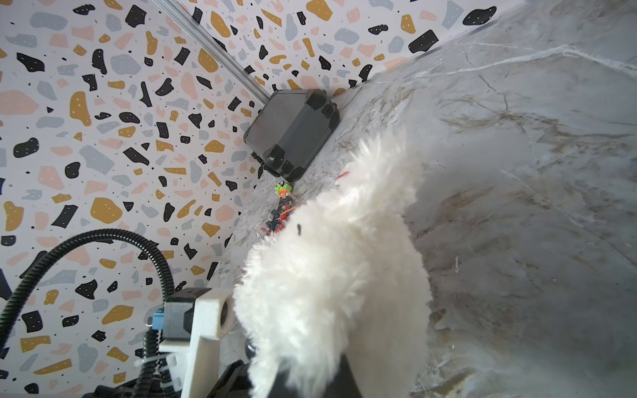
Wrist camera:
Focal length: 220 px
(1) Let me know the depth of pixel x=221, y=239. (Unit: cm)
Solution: about 75.0 cm
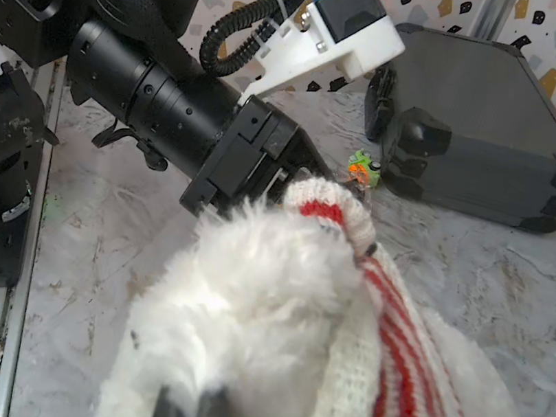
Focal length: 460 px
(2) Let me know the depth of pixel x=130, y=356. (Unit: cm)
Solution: about 9.3 cm
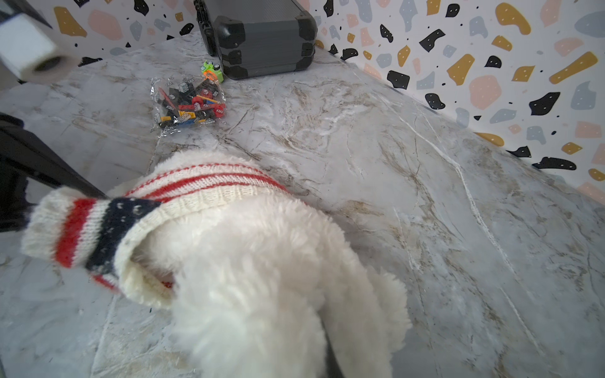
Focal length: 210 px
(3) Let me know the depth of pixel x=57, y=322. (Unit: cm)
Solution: about 22.0 cm
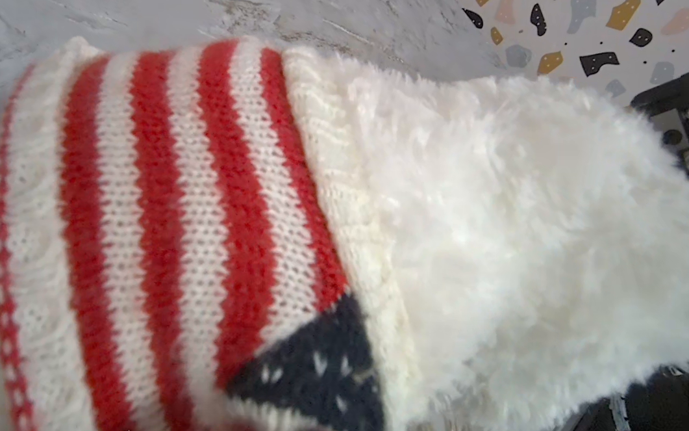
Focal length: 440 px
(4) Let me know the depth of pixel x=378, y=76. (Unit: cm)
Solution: about 10.9 cm
